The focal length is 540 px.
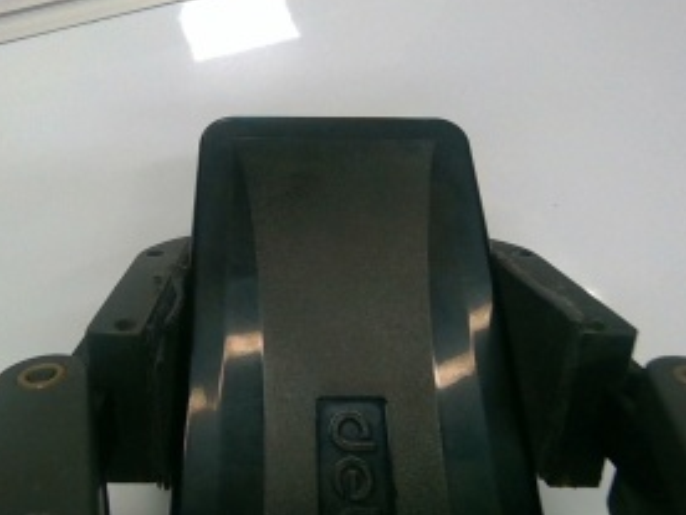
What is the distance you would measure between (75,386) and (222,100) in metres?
0.10

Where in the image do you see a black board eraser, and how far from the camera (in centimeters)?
(341, 347), 7.5 centimeters

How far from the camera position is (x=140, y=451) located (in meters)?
0.07

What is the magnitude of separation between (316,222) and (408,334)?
0.02 meters

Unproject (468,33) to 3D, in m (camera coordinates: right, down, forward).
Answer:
(0.035, -0.064, 0.162)

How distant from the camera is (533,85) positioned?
15.5 centimetres

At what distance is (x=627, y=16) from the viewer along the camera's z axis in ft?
0.56

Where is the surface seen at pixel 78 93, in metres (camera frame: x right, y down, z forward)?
(-0.072, -0.045, 0.139)

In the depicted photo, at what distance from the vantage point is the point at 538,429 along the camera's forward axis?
7.5cm

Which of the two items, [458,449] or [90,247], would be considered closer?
[458,449]

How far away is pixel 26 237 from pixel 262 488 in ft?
0.29

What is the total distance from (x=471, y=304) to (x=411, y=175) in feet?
0.08

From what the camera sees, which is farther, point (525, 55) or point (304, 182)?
point (525, 55)

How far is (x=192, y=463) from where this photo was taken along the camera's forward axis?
65 mm

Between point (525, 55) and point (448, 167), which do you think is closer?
point (448, 167)

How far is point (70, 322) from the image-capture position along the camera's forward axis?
0.11m

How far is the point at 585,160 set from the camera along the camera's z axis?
145 millimetres

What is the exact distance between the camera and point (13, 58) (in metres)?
0.14
